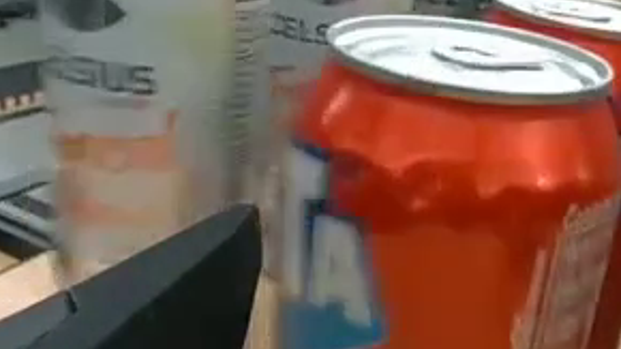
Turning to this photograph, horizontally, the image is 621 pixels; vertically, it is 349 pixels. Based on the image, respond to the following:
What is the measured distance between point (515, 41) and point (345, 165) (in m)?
0.05

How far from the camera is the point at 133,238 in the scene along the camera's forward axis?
0.628ft

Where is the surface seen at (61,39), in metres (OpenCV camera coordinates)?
(-0.058, -0.032, 0.175)

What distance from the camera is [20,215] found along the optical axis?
0.57m

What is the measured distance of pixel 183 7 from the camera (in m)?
0.17

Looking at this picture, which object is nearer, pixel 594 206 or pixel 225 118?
pixel 594 206

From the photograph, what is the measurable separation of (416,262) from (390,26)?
5.2 centimetres

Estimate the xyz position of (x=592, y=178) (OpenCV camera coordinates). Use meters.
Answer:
(0.048, 0.001, 0.112)

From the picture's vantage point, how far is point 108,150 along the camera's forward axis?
18.1cm

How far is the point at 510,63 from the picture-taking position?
0.401ft

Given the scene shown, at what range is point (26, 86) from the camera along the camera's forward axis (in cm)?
328.4

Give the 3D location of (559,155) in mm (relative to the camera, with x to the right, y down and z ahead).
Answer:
(41, -3, 110)

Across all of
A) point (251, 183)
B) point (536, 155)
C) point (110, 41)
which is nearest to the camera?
point (536, 155)

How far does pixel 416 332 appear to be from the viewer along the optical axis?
120 mm

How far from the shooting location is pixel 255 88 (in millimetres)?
193

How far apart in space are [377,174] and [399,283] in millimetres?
19

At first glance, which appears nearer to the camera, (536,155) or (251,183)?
(536,155)

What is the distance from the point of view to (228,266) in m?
0.10

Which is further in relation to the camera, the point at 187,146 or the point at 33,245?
the point at 33,245

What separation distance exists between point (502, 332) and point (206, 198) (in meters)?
0.10

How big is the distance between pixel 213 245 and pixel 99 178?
101mm

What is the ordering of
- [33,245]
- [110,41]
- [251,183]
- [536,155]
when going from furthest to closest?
[33,245] > [251,183] > [110,41] > [536,155]

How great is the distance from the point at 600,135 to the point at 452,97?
2.9cm
